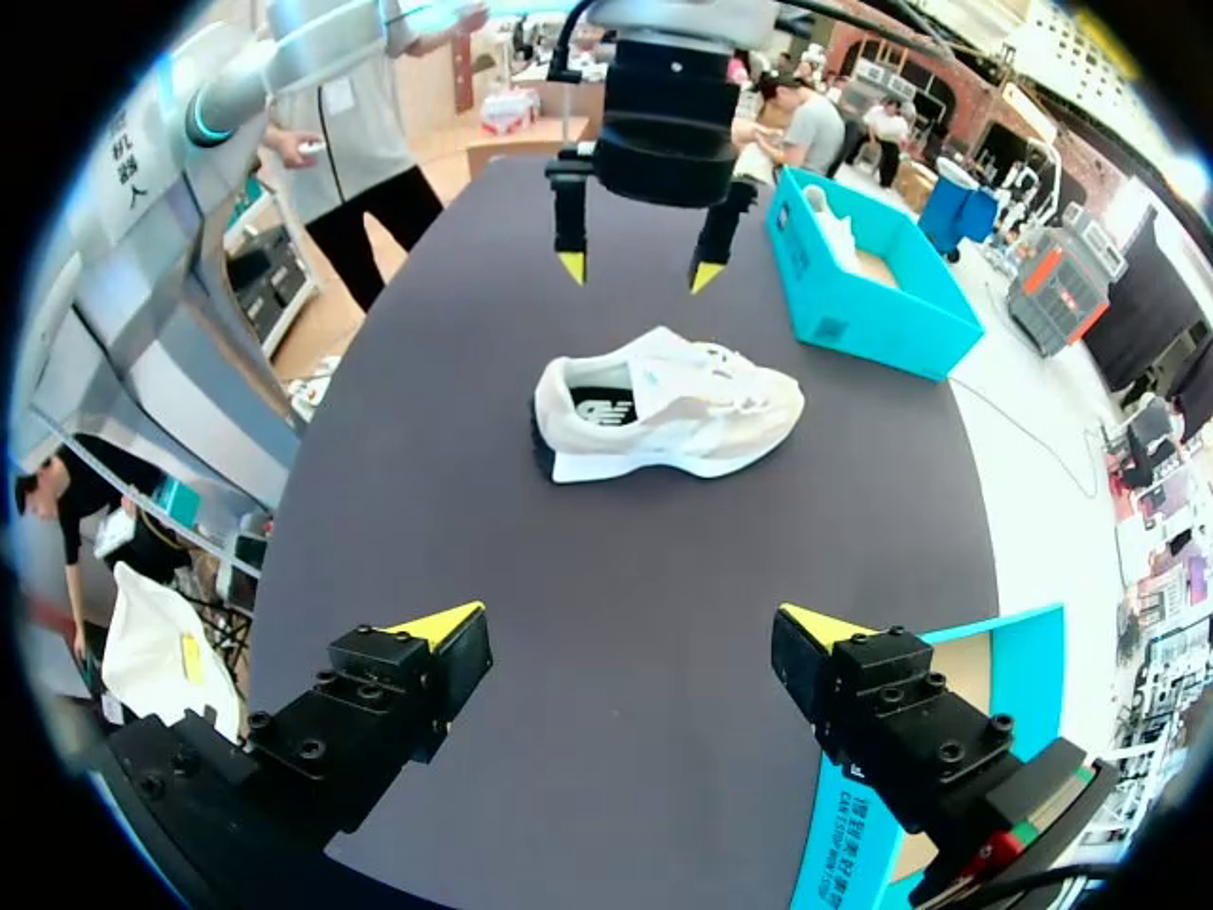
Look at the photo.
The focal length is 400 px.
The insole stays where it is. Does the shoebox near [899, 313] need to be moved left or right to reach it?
left

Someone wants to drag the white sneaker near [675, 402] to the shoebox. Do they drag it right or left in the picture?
right

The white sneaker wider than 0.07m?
yes

